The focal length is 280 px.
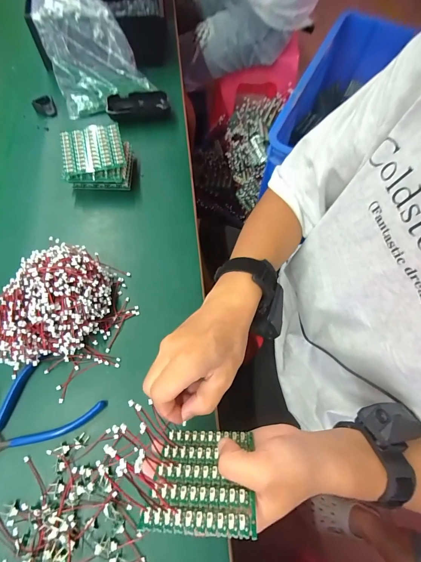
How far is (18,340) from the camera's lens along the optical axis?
0.32 metres

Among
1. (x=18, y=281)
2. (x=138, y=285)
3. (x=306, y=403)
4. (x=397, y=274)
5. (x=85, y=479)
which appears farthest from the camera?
(x=306, y=403)

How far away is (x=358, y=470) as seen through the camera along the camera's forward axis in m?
0.24

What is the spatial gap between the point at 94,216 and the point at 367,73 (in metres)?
1.06

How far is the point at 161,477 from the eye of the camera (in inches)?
9.17

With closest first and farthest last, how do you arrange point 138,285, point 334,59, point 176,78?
point 138,285 → point 176,78 → point 334,59

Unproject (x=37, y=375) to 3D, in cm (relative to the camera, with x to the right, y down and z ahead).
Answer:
(-20.8, 11.4, 34.1)

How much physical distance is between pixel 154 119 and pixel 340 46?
706 millimetres

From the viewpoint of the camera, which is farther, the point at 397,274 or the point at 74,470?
the point at 74,470

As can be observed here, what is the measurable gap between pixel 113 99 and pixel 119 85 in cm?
2.8

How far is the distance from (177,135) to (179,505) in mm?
536

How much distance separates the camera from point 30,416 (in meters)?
0.33

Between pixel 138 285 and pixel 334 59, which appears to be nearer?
pixel 138 285

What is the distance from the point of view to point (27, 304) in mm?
320

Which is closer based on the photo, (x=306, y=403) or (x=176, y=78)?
(x=306, y=403)

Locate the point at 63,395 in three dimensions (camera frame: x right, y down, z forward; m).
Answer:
(-0.173, 0.135, 0.335)

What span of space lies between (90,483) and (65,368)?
127mm

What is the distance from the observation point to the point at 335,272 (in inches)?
12.63

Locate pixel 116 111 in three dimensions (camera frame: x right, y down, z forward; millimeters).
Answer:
(-170, -303, 508)

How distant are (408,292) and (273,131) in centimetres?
48.6

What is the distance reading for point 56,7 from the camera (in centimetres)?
48.3

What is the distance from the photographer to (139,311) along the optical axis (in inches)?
14.95

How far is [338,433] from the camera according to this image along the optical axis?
0.933ft
